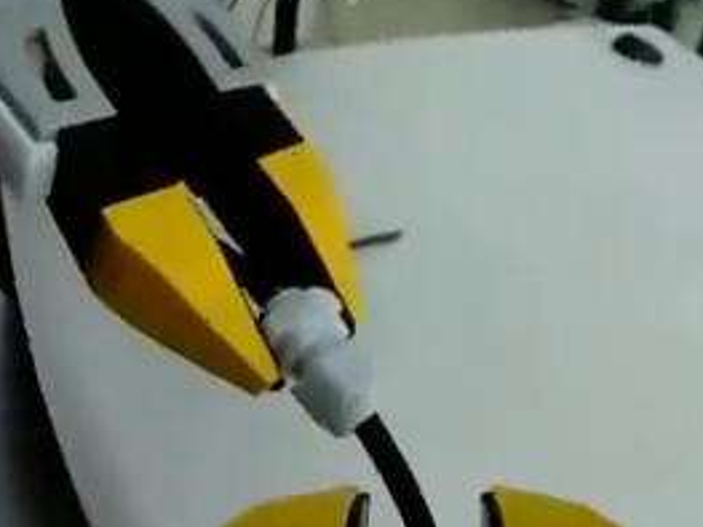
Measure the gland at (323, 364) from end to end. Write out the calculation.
Physical size ≈ 3.1 cm
Opposite edges: (299, 291), (347, 435)
Size in the image = √((347 - 299)² + (435 - 291)²) = 152 px
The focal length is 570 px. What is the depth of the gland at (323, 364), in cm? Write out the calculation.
Distance = focal length · physical size / size in the image = 570 · 3.1 / 152 = 11.6 cm
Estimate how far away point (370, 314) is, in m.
0.388
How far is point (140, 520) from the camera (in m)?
0.247
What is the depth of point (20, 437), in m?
0.262
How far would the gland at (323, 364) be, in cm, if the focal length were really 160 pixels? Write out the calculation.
Distance = focal length · physical size / size in the image = 160 · 3.1 / 152 = 3.3 cm
